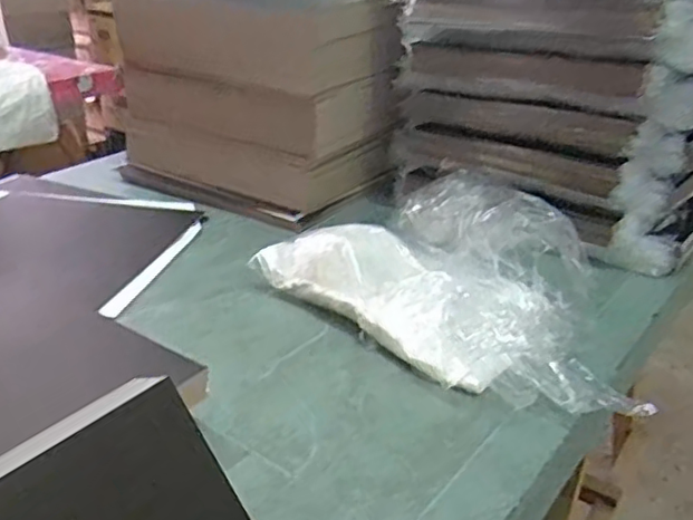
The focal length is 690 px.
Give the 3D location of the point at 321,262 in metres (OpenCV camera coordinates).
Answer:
(-0.034, 0.004, 0.949)

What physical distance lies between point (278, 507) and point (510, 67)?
0.756m

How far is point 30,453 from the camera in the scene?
424 mm

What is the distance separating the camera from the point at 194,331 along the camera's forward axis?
905 mm

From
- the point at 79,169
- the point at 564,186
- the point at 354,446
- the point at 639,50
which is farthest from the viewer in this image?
the point at 79,169

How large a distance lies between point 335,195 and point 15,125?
4.810ft

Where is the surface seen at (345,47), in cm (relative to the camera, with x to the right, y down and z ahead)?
(-0.2, -38.1, 123.7)

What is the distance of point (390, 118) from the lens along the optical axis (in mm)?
1248

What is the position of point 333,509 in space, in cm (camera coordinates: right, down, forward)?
(-1.3, 23.6, 65.1)

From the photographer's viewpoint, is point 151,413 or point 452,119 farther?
point 452,119

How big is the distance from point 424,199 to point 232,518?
2.352 feet

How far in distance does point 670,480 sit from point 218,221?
55.45 inches

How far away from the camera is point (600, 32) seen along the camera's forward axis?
1004 mm

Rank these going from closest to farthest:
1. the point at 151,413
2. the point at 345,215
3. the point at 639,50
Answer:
the point at 151,413 → the point at 639,50 → the point at 345,215

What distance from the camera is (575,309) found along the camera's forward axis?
0.892 m

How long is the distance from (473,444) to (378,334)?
0.666ft

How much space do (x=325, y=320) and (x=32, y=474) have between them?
0.541 m

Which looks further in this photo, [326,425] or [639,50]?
[639,50]

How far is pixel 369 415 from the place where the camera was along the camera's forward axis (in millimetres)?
772

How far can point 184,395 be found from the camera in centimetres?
74.5

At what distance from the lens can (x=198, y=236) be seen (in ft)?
3.965

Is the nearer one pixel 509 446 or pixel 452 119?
pixel 509 446

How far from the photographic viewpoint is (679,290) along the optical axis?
3.654 feet
